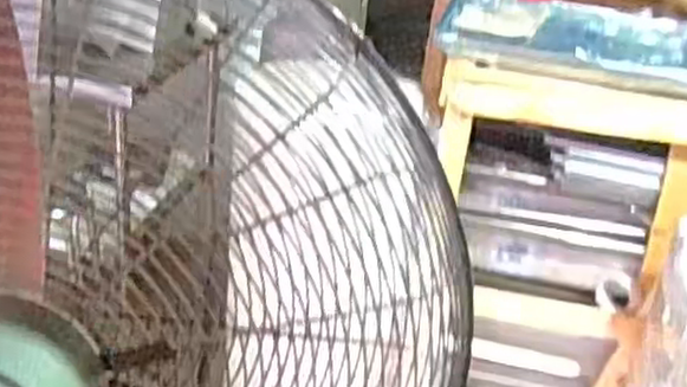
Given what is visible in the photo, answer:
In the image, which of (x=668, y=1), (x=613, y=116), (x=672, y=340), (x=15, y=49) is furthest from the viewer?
(x=668, y=1)

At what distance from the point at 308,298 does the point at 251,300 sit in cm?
4.1

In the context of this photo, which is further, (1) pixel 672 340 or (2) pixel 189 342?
(1) pixel 672 340

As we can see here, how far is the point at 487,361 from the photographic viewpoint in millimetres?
2067

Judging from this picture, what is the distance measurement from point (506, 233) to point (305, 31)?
1435 millimetres

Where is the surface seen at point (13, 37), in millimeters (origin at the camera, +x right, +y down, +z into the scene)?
(-229, -108, 565)

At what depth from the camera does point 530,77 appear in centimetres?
177.1

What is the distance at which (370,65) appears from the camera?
1.901 feet

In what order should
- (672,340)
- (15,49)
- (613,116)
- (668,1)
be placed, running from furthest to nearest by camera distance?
(668,1) → (613,116) → (672,340) → (15,49)

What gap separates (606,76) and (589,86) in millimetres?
38

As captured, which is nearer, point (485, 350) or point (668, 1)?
point (485, 350)

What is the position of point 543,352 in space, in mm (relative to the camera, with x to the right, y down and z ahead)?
(471, 375, 2010)

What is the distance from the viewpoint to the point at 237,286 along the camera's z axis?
1.946 ft

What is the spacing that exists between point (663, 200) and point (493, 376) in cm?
60.0

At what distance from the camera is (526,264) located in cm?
194.6

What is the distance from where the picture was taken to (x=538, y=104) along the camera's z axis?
1.79 metres

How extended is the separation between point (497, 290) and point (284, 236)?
148.8 cm

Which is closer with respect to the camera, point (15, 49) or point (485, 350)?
point (15, 49)

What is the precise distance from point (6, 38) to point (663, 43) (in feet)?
5.29

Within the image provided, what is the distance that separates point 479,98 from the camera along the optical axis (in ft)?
5.88

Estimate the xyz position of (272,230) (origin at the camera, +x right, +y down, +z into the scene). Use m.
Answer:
(-0.050, 0.026, 0.584)

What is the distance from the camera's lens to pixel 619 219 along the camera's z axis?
72.98 inches

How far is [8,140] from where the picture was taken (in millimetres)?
582
